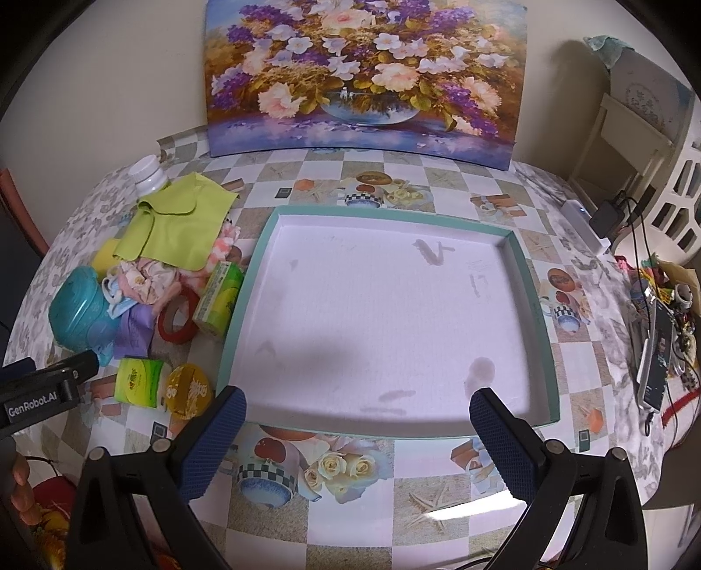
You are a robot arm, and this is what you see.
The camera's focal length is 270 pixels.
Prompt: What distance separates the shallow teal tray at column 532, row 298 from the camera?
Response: approximately 245 mm

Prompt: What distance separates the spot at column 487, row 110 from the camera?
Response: approximately 346 mm

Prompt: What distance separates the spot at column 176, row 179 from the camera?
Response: approximately 395 mm

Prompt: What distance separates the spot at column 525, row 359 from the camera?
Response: approximately 233 mm

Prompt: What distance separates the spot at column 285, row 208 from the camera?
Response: approximately 293 mm

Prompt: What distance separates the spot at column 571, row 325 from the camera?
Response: approximately 257 mm

